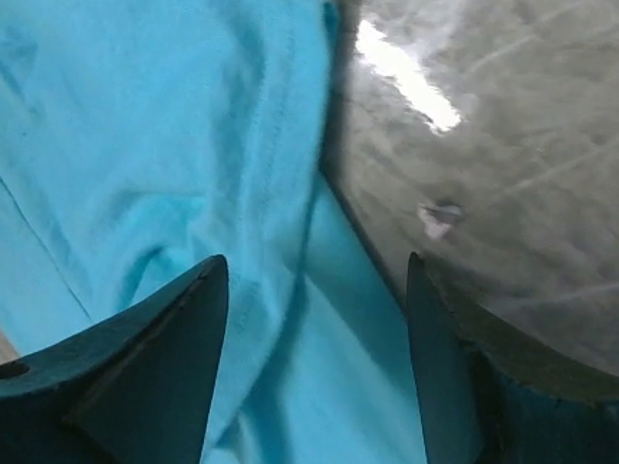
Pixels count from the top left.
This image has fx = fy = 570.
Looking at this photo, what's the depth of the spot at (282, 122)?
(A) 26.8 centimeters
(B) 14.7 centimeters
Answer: B
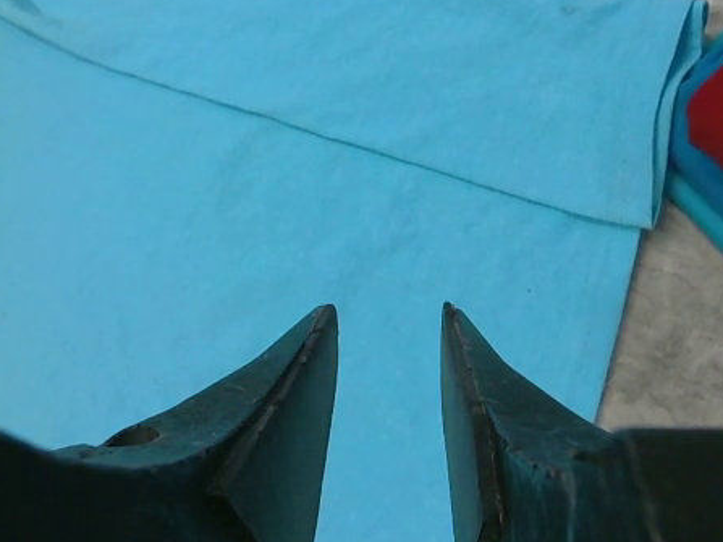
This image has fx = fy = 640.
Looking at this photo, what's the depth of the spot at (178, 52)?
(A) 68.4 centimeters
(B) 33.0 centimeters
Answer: B
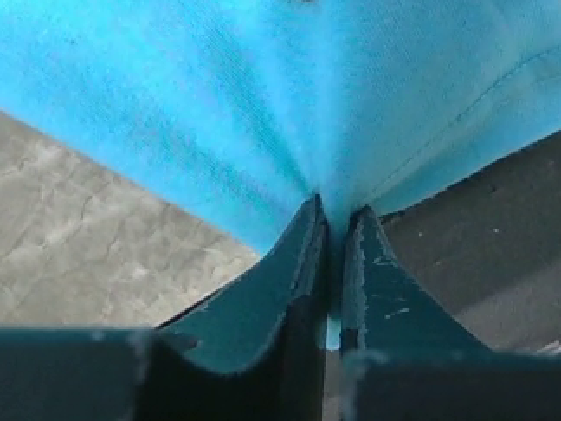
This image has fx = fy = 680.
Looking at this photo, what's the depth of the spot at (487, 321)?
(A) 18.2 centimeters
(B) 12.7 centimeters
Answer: A
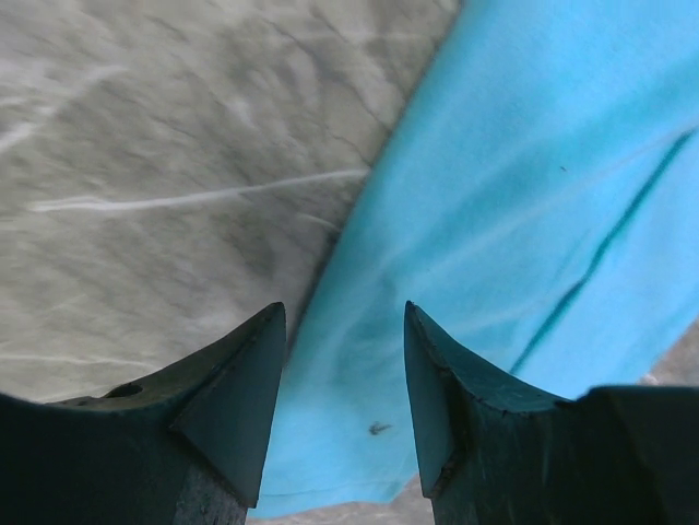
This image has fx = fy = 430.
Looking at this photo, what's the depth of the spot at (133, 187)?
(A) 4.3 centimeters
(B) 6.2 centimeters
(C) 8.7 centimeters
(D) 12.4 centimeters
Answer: D
